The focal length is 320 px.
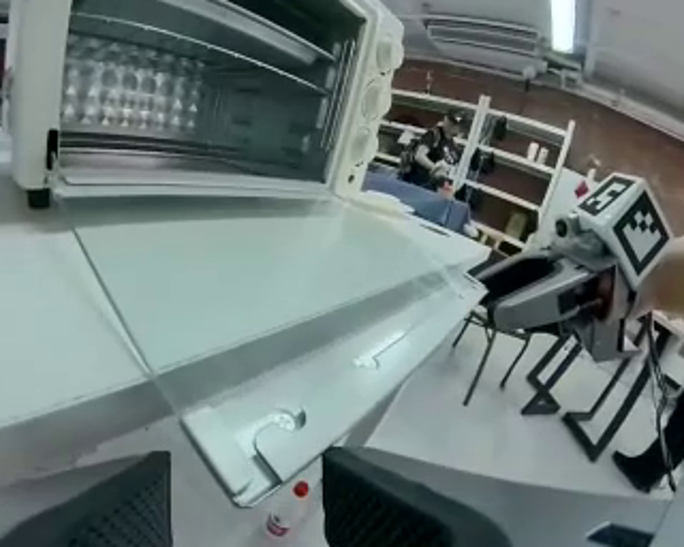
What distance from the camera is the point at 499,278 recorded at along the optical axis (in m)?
0.349

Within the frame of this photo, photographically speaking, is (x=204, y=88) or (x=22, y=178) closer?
(x=22, y=178)

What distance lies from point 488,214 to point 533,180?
0.607 m

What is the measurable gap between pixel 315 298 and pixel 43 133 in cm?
20.0

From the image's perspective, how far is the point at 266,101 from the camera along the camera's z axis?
43.8 cm

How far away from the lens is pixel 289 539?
2.190ft

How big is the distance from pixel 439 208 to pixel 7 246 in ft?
8.471

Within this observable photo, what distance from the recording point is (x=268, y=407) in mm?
113

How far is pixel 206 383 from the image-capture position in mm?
104

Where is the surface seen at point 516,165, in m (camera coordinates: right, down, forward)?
(1.924, -1.154, 3.466)

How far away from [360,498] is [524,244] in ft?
13.107

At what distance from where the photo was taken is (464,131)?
3.721m

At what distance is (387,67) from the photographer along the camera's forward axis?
399 mm

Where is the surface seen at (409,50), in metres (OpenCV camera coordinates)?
(1.030, -2.914, 3.975)

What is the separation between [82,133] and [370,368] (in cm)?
43.5

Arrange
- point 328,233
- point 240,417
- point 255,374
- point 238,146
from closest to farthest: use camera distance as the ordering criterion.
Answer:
point 240,417 → point 255,374 → point 328,233 → point 238,146

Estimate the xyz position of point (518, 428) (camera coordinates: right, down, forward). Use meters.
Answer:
(0.931, 0.751, 1.541)

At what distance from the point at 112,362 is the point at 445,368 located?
198.5cm

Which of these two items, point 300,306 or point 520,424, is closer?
point 300,306

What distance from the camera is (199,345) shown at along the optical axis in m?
0.106

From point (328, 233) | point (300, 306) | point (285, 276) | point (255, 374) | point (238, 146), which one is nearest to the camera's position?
point (255, 374)

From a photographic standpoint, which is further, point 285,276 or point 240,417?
point 285,276

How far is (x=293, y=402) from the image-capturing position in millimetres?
121
